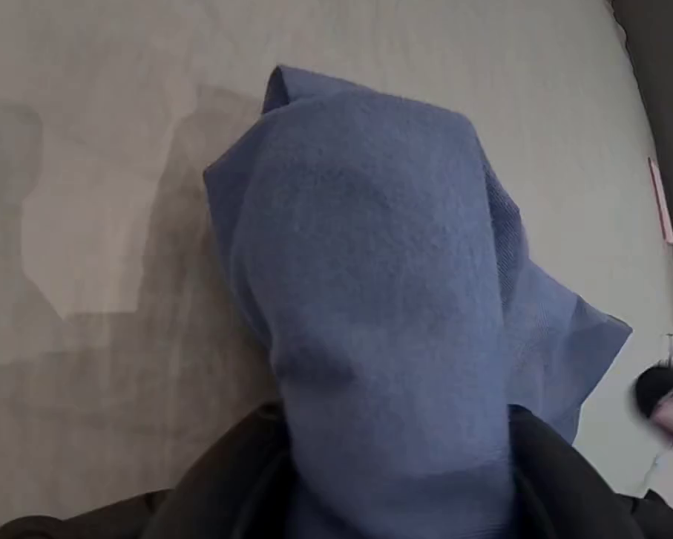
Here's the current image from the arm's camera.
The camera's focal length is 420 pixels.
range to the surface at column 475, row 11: 24.3 cm
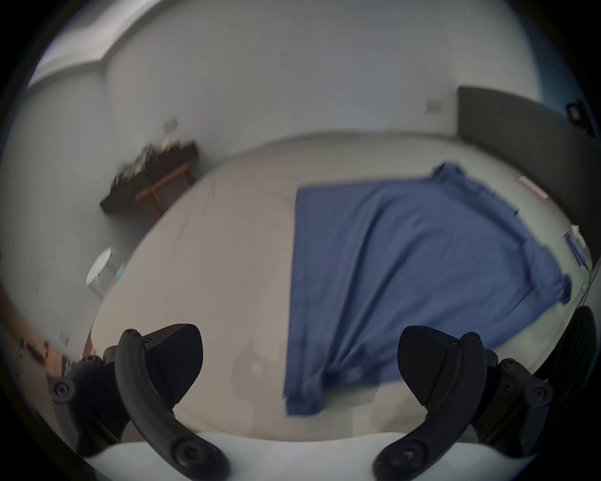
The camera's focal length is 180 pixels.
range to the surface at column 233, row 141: 121.2 cm
